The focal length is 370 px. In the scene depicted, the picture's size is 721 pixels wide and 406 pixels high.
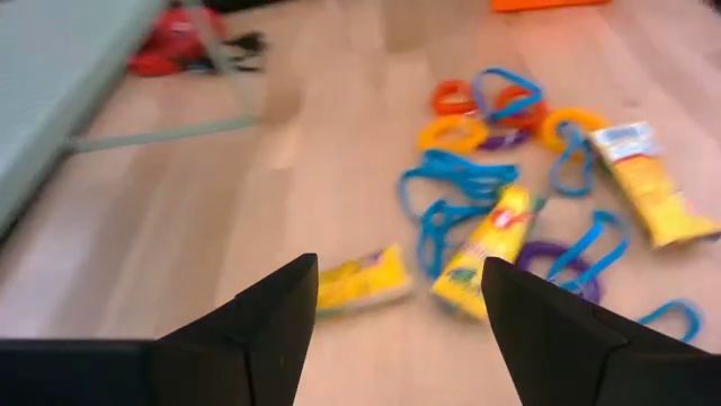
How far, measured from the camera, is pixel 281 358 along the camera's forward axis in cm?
7.5

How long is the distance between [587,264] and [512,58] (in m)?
0.213

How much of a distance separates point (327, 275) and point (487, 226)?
10.6cm

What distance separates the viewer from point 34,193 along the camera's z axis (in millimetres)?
349

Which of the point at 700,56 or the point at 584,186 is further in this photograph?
the point at 700,56

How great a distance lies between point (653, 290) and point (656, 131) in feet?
0.423

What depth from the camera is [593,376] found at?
0.203 feet

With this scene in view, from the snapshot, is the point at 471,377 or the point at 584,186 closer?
the point at 471,377

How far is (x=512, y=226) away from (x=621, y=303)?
0.232 feet

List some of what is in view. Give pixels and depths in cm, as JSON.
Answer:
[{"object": "yellow packet", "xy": [359, 280], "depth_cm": 22.9}]

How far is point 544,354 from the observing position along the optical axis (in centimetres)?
7.5

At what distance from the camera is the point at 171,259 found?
0.274m

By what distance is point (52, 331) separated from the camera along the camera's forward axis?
256mm

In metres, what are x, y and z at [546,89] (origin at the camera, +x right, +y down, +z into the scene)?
(0.155, -0.099, 0.307)

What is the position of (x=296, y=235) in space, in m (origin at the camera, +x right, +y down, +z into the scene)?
(-0.049, 0.021, 0.266)

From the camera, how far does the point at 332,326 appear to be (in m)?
0.223

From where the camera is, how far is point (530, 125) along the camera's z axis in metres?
0.284
